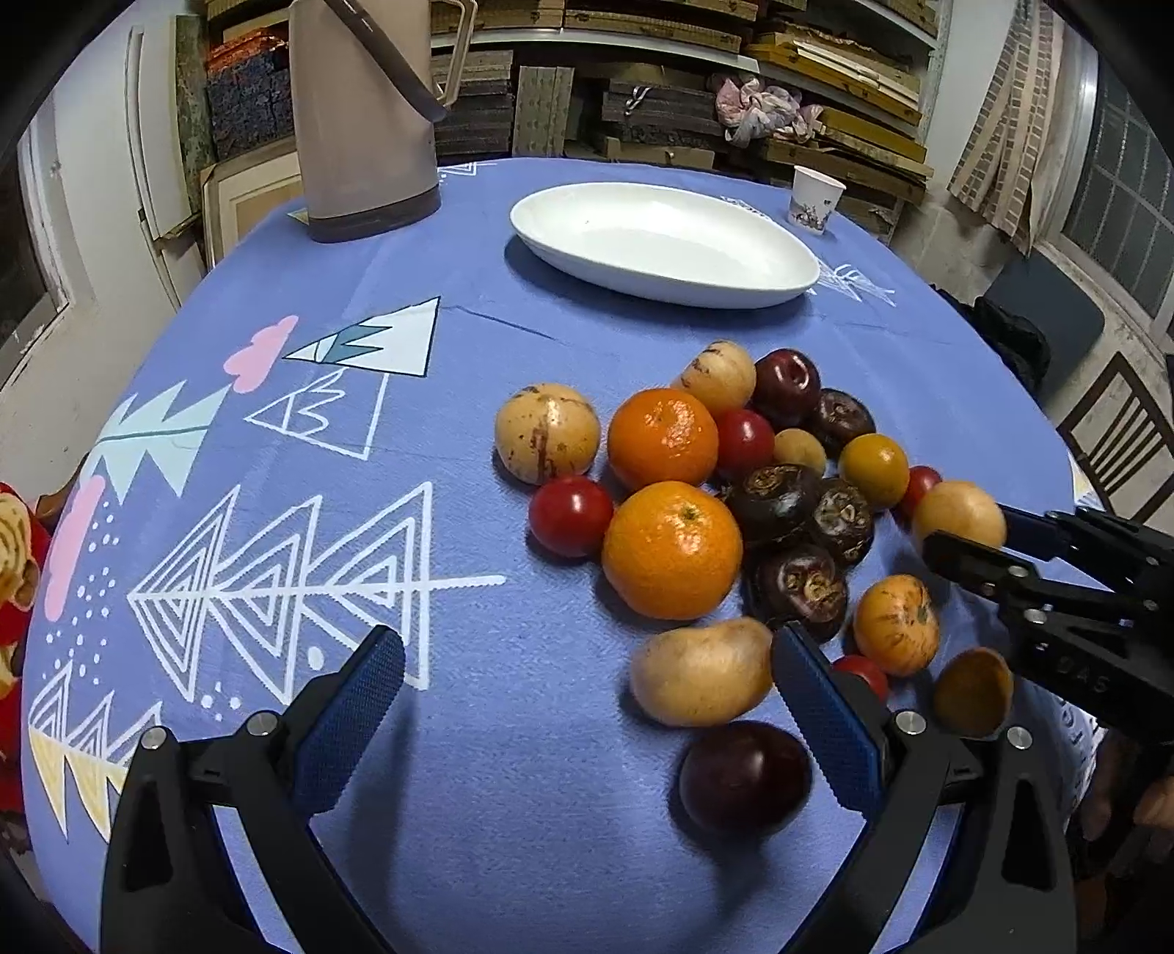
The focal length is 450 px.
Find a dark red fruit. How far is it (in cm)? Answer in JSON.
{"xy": [572, 511], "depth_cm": 15.7}
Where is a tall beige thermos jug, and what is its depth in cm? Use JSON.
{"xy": [376, 177], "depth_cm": 32.6}
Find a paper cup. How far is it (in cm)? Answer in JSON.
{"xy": [817, 194], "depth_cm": 42.4}
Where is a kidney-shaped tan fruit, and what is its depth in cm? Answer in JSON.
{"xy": [698, 677], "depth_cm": 11.5}
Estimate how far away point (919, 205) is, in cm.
110.8
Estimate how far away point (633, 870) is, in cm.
10.5
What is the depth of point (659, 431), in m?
0.170
